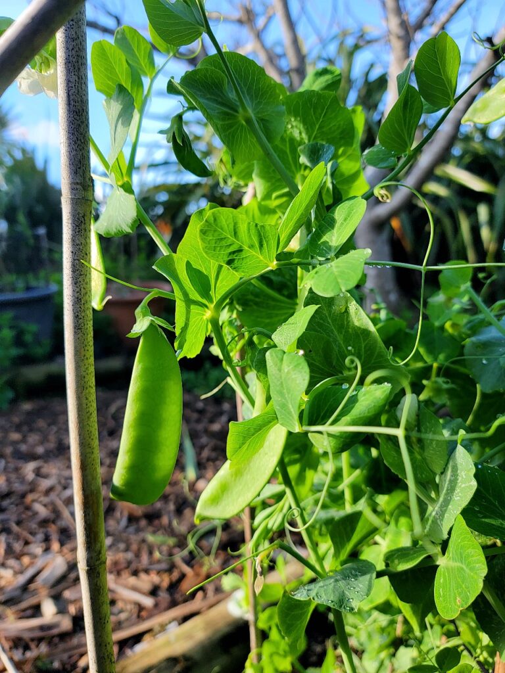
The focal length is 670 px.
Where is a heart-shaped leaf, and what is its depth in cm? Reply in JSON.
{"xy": [459, 572], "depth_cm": 25.4}
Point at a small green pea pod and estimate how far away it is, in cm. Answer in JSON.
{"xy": [149, 422], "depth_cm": 29.0}
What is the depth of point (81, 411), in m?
0.29
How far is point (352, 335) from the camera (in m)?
0.29
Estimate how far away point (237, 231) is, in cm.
25.7
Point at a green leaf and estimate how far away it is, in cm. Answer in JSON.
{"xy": [194, 286], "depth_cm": 28.2}
